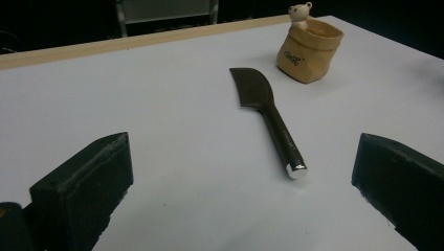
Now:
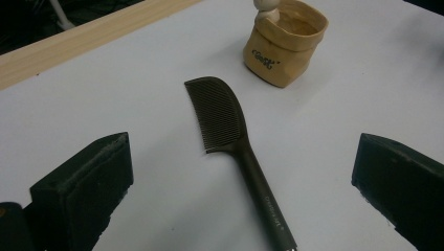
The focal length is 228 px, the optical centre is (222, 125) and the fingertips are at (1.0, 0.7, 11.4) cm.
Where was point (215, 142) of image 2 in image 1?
[248, 99]
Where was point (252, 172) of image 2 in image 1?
[277, 123]
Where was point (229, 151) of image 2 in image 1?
[259, 107]
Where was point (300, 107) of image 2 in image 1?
[318, 97]
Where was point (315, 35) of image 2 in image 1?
[333, 38]
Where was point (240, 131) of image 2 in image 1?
[268, 97]
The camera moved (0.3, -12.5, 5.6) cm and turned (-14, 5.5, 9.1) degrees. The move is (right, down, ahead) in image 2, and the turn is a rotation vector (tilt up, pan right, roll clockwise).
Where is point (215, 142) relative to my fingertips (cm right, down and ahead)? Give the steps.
Same point in image 1: (248, 99)
Lens distortion: small
Corrected for the turn = (248, 99) rotated by (14, -5.5, -9.1) degrees = (218, 38)
Shift in y = 38 − 142 = -104 px
Pixels from centre = 38 − 125 = -87 px
Depth = (focal length × move down − pixels from centre × move ahead) / shift = (228 × (-12.5) − (-87) × 5.6) / (-104) = (-2850 − (-487.2)) / (-104) = -2362.8 / (-104) = 22.7 cm
Right of the camera = (x − centre x) × depth / focal length = (215 − 222) × 22.7 / 228 = -0.7 cm
Down from the camera = (y − centre y) × depth / focal length = (142 − 125) × 22.7 / 228 = 1.7 cm
Offset = (right, down, depth) − fingertips = (-0.7, 1.7, 22.7) − (1.0, 0.7, 11.4) = (-1.7, 1.0, 11.3) cm
Between the fingers? no
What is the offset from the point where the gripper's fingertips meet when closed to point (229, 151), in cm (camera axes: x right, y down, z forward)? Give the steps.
Same point in image 1: (259, 107)
Lens distortion: small
Corrected for the turn = (259, 107) rotated by (14, -5.5, -9.1) degrees = (230, 45)
Shift in y = 45 − 151 = -106 px
Pixels from centre = 45 − 125 = -80 px
Depth = (focal length × move down − pixels from centre × move ahead) / shift = (228 × (-12.5) − (-80) × 5.6) / (-106) = (-2850 − (-448)) / (-106) = -2402 / (-106) = 22.7 cm
Right of the camera = (x − centre x) × depth / focal length = (229 − 222) × 22.7 / 228 = 0.7 cm
Down from the camera = (y − centre y) × depth / focal length = (151 − 125) × 22.7 / 228 = 2.6 cm
Offset = (right, down, depth) − fingertips = (0.7, 2.6, 22.7) − (1.0, 0.7, 11.4) = (-0.3, 1.9, 11.3) cm
Between the fingers? no
